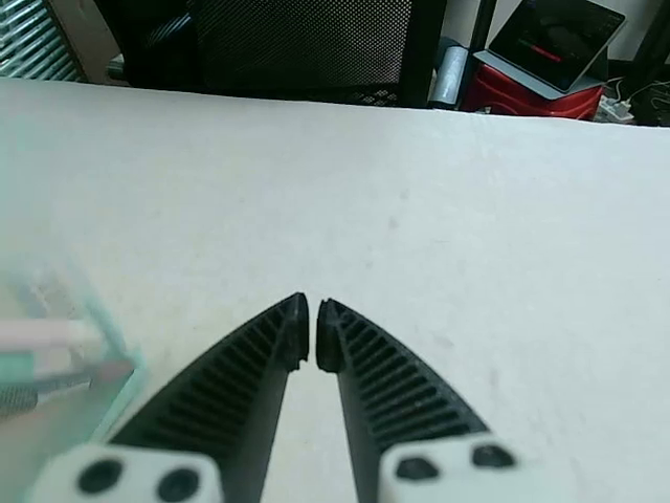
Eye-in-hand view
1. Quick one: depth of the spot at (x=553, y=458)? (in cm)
Its depth is about 22 centimeters.
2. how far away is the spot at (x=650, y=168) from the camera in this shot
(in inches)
The camera is 15 inches from the spot at (x=650, y=168).
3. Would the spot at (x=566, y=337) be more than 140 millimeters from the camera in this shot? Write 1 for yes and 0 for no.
1
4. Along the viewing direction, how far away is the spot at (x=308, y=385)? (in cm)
About 25 centimeters.
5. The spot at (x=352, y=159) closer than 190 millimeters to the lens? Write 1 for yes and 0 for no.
0
